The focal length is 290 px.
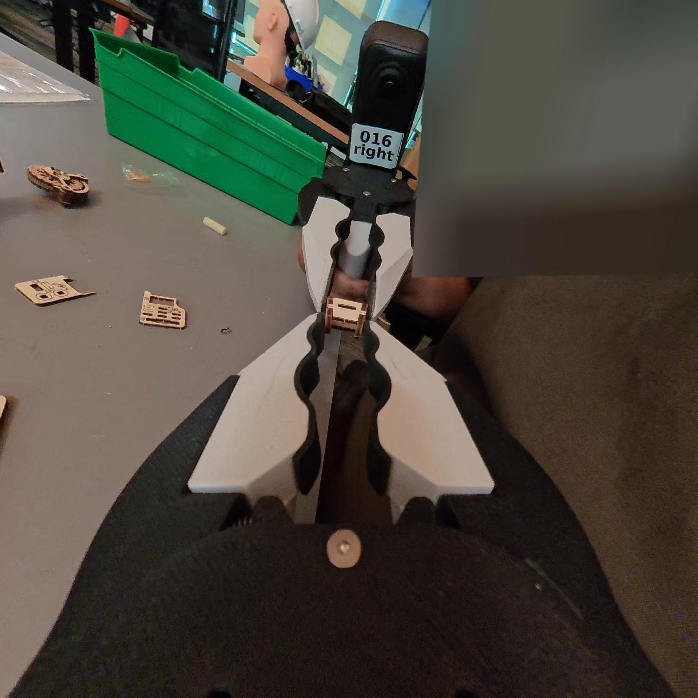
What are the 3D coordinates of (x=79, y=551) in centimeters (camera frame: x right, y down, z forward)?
(-10.9, 8.2, 11.9)

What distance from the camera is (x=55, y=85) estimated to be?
42.4 centimetres

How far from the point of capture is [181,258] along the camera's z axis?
0.929 feet

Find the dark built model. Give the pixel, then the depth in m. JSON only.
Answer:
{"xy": [58, 179], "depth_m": 0.252}

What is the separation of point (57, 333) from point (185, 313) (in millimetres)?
75

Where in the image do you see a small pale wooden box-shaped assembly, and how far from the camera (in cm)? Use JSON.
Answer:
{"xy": [345, 314], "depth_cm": 14.5}

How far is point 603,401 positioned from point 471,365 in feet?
0.289

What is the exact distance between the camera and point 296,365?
10.0 cm

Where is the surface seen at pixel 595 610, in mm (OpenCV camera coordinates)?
(39, 42, 46)

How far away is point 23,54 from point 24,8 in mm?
4656

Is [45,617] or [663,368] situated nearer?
[45,617]

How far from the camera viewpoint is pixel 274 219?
1.521 ft

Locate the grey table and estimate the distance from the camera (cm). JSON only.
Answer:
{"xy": [151, 378], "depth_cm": 18.5}

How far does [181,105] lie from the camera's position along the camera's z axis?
370mm

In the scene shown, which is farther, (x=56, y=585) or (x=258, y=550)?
(x=56, y=585)

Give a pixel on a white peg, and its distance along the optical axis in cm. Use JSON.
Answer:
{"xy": [214, 225], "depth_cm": 34.5}

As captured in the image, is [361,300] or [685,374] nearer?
[685,374]

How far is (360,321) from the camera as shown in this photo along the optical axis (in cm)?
14.6

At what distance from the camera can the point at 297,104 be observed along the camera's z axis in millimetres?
1314

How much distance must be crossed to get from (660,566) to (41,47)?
14.486ft

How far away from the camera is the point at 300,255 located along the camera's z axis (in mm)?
236

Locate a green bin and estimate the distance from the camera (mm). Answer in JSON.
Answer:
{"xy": [204, 124], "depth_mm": 384}
